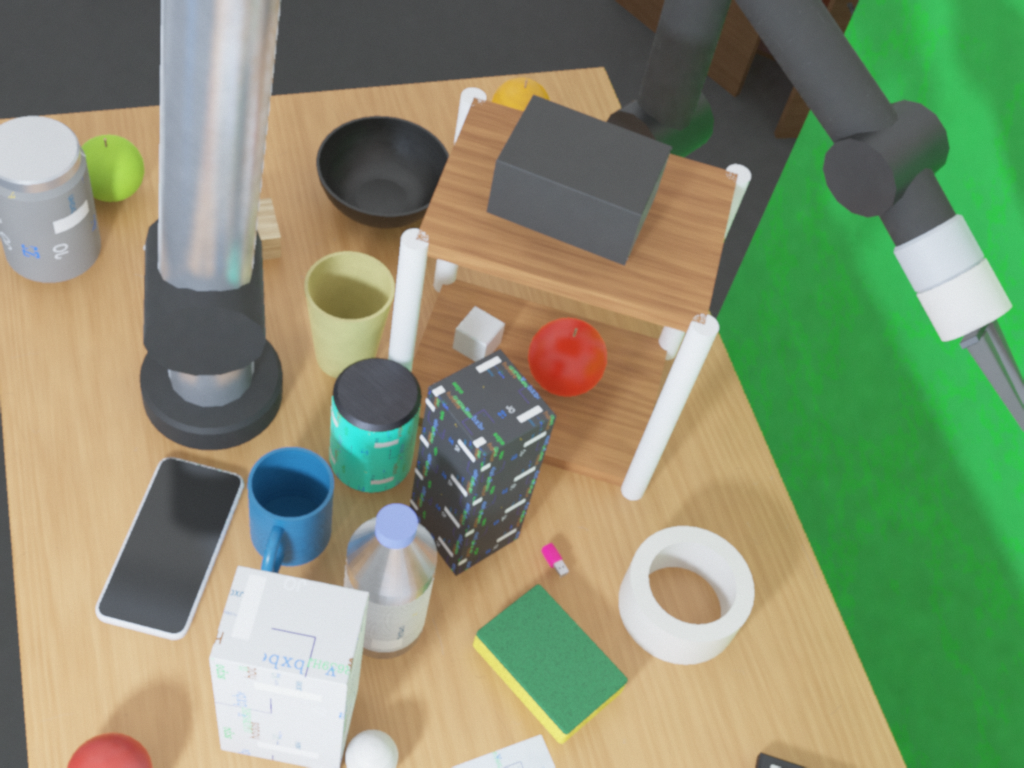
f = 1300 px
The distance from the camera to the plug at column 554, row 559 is 1.127 m.
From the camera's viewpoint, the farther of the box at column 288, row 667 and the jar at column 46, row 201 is the jar.
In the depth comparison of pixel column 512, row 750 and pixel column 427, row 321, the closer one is pixel column 512, row 750.
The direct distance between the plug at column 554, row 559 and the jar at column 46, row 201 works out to 0.540 m.
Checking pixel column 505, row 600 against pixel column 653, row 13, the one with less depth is pixel column 505, row 600.
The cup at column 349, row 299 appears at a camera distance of 1.208 m.
